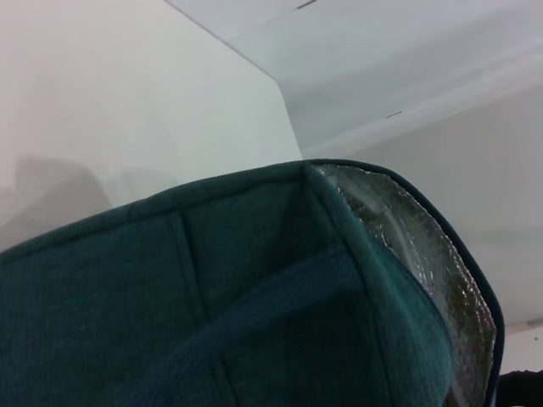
> Along the camera's optical axis, how much farther is point <419, 90> than point <142, 136>?
A) 110.3 centimetres B) 70.3 centimetres
B) 70.3 centimetres
> Along the camera's optical axis, how much farther is point <506, 154> than point <453, 86>?
A) 16.4 centimetres B) 28.3 centimetres
B) 28.3 centimetres
> I want to know how far point <48, 214> is from the camera.
A) 60.2 centimetres B) 15.3 centimetres C) 30.3 centimetres D) 7.7 centimetres
C) 30.3 centimetres
> Point <61, 176> is less than 60 centimetres from camera, true?
A) Yes B) No
A) Yes
> For this image, determine the depth of point <31, 228>.
A) 99.7 centimetres B) 28.8 centimetres C) 53.6 centimetres D) 15.5 centimetres
B) 28.8 centimetres
